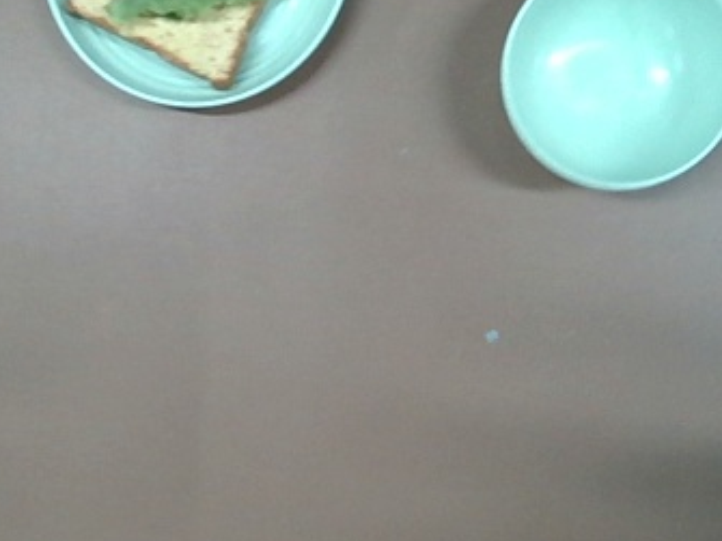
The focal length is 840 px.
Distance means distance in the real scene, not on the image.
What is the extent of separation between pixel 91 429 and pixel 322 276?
0.631 feet

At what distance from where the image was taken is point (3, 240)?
1.813 ft

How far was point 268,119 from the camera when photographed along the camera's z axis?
0.546 meters

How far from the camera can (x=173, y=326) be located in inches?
21.91

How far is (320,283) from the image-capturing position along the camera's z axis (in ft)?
1.818

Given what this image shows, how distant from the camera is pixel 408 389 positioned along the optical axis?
55.9 centimetres

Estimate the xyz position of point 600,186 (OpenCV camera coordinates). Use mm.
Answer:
(137, -48, 499)

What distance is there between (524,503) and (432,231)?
0.626 ft

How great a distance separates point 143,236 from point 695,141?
0.349 m

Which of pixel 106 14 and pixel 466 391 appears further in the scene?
pixel 466 391

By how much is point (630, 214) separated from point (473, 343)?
129 millimetres

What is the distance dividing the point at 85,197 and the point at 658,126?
37.0 centimetres

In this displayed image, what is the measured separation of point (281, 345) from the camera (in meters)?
0.557

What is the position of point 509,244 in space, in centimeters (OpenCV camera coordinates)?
(9.5, -1.6, 55.2)

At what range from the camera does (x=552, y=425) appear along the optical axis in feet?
1.837

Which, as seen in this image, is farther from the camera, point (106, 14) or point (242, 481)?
point (242, 481)

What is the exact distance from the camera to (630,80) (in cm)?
53.4

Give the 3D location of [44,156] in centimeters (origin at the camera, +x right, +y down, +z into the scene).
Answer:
(-21.4, -7.7, 54.8)

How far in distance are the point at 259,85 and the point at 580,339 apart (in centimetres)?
26.3

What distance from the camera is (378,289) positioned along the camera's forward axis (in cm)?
55.4

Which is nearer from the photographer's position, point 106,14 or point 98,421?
point 106,14
